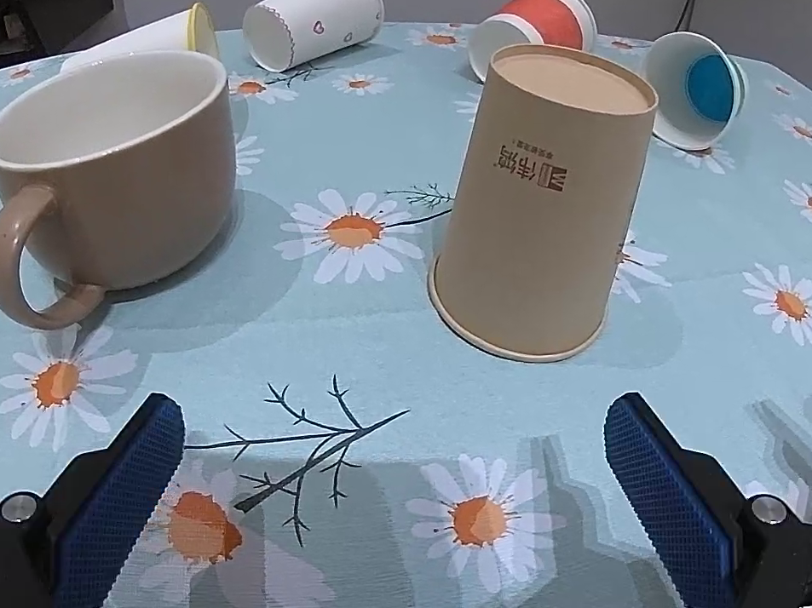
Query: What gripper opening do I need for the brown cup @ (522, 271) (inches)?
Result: around 2.1 inches
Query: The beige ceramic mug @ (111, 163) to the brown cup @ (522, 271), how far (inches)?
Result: around 5.0 inches
